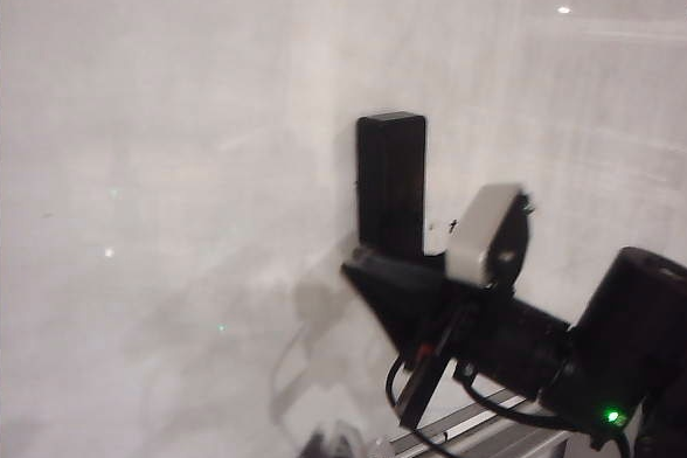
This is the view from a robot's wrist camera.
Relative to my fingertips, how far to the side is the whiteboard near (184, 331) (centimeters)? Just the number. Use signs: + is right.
-12.4
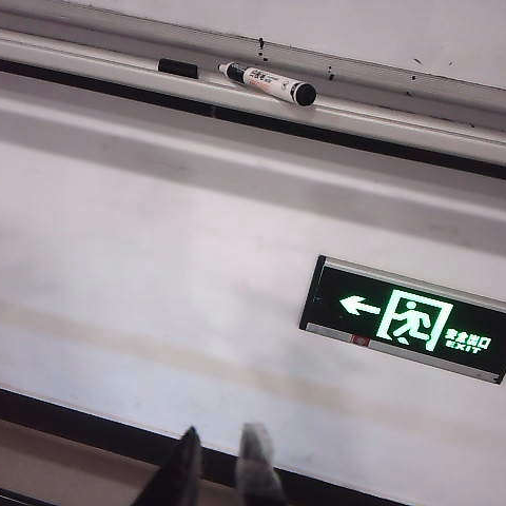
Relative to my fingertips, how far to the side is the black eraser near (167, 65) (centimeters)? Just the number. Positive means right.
-8.0
